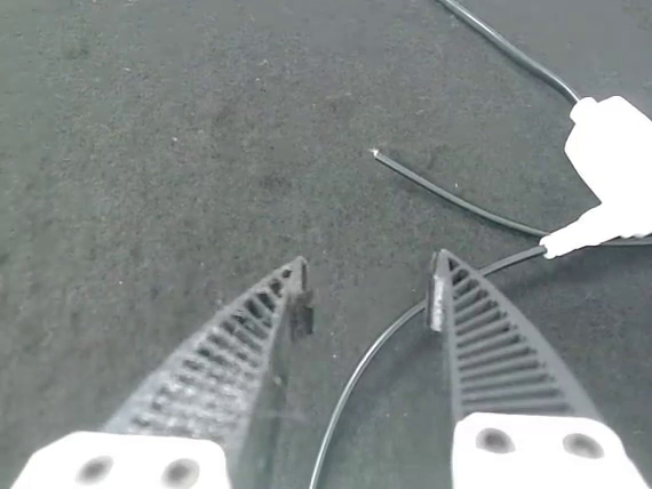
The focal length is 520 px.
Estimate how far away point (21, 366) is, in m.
0.19
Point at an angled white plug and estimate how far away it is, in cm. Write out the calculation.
Location: (644, 181)
Edges: (598, 102), (630, 236)
Apparent size = √((630 - 598)² + (236 - 102)²) = 138 px
Physical size ≈ 5.4 cm
Distance from the camera = focal length × physical size / apparent size = 520 × 5.4 / 138 = 20.3 cm
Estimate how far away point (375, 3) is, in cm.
26.5
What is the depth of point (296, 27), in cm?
25.9
